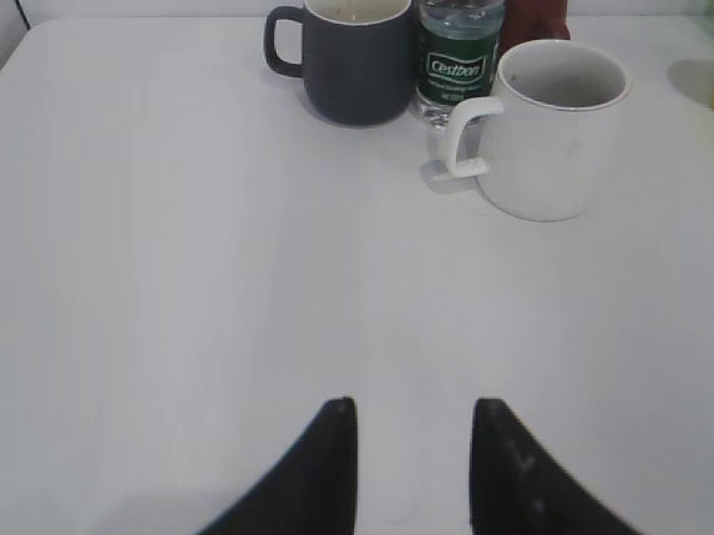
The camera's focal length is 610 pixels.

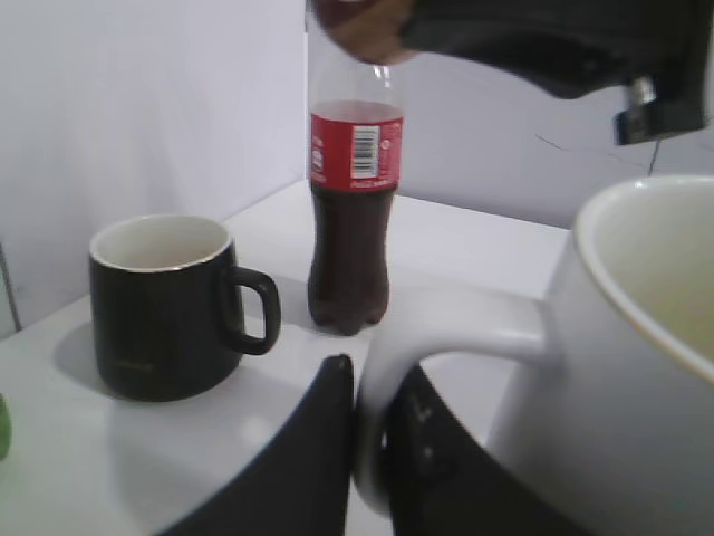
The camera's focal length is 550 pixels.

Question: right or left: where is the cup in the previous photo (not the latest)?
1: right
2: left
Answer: 1

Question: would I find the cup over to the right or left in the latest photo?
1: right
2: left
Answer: 2

